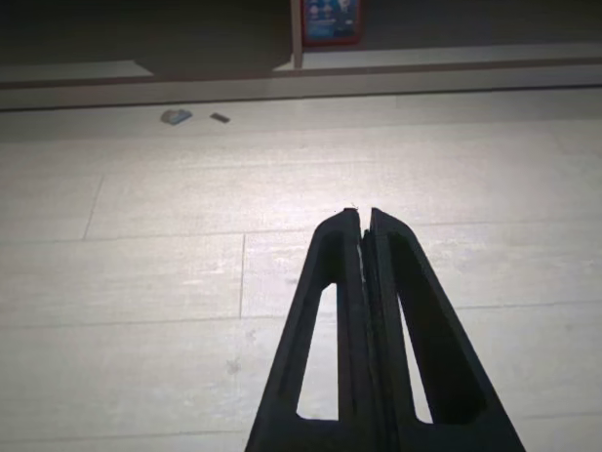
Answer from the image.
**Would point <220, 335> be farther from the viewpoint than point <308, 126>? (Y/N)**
N

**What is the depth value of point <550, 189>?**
about 118.5 cm

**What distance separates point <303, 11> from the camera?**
about 141.2 cm

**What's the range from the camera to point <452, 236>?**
about 109.5 cm

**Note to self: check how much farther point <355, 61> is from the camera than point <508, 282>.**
about 40.5 cm

